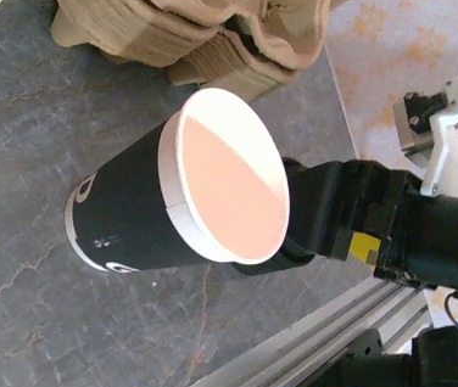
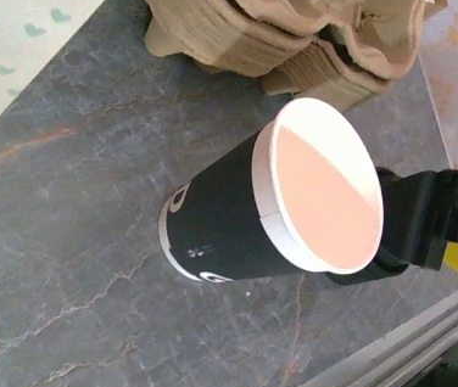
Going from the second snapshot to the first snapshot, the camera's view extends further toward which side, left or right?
right
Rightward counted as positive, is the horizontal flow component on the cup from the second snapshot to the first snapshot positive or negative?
negative
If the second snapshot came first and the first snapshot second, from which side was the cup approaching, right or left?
right
